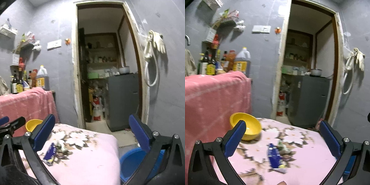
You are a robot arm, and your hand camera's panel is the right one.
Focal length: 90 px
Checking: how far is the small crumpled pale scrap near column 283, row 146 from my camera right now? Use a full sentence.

The small crumpled pale scrap near column 283, row 146 appears at a camera distance of 29.1 cm.

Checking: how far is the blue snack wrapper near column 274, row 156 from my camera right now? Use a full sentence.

The blue snack wrapper near column 274, row 156 appears at a camera distance of 24.7 cm.

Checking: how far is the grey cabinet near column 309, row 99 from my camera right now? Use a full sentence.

The grey cabinet near column 309, row 99 appears at a camera distance of 120.2 cm.

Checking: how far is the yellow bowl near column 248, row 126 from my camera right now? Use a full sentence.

The yellow bowl near column 248, row 126 appears at a camera distance of 38.5 cm.

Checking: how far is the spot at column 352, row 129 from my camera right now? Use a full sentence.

The spot at column 352, row 129 appears at a camera distance of 60.3 cm.

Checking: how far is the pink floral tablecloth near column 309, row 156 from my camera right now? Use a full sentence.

The pink floral tablecloth near column 309, row 156 appears at a camera distance of 25.9 cm.

